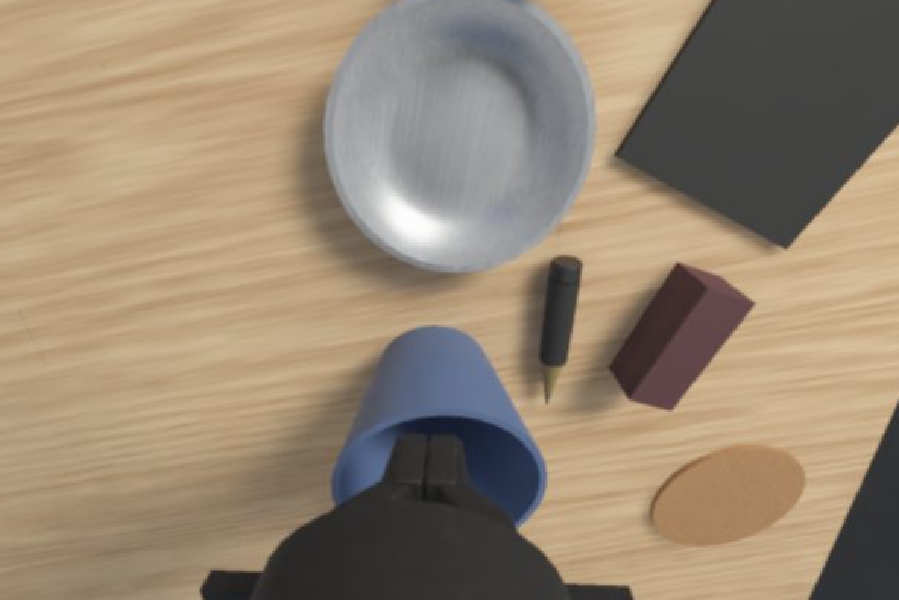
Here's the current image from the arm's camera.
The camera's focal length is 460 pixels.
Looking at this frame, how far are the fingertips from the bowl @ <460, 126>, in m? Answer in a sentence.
The Euclidean distance from the gripper fingertips to the bowl is 0.128 m.
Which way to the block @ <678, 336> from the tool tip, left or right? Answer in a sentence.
For alignment with the block @ <678, 336>, the direction of travel is right.
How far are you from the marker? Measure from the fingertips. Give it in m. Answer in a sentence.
Right now, the marker is 0.105 m from the gripper tips.
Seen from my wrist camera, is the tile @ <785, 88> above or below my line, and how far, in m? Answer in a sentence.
On the wrist cam picture, the tile @ <785, 88> is away from where the fingers aim, vertically, by 0.110 m up.
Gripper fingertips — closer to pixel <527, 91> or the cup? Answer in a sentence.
Weighing pixel <527, 91> against the cup, the one closer to the hand is the cup.
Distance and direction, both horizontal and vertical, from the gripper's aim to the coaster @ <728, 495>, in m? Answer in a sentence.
In the wrist camera view, aligning the jaws with the coaster takes a move of 0.193 m right and 0.133 m down.
